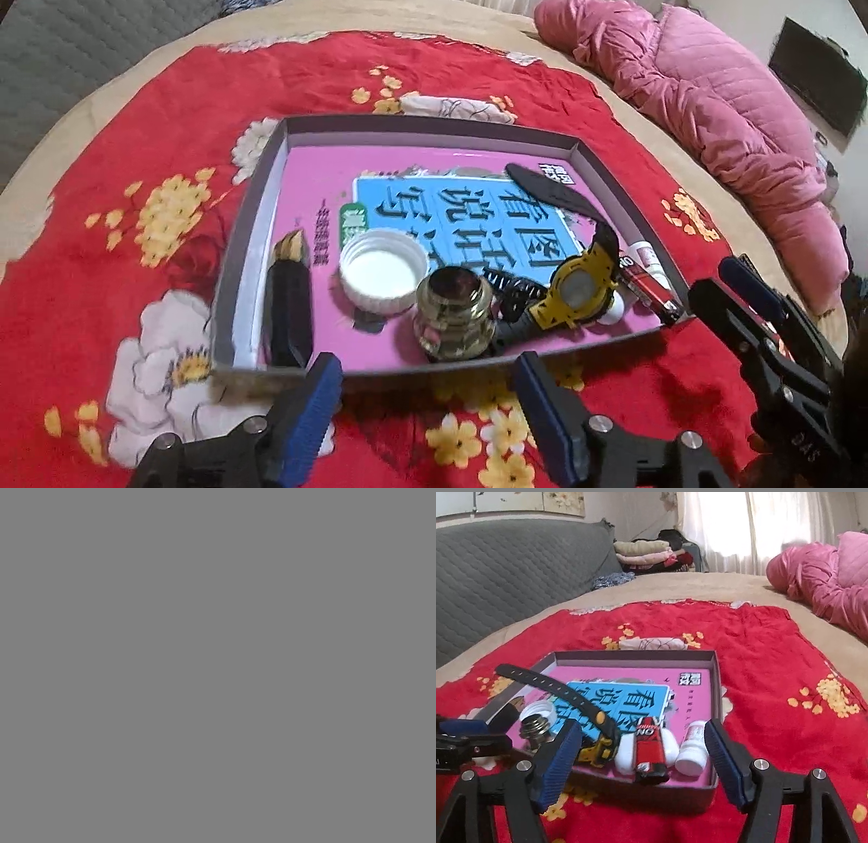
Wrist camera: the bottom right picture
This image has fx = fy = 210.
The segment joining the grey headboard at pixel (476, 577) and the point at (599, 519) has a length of 1729 mm.
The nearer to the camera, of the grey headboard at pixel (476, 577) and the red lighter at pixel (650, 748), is the red lighter.
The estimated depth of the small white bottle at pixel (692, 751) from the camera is 162 mm.
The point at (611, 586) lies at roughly 1310 mm from the camera.
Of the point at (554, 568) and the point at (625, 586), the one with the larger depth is the point at (625, 586).
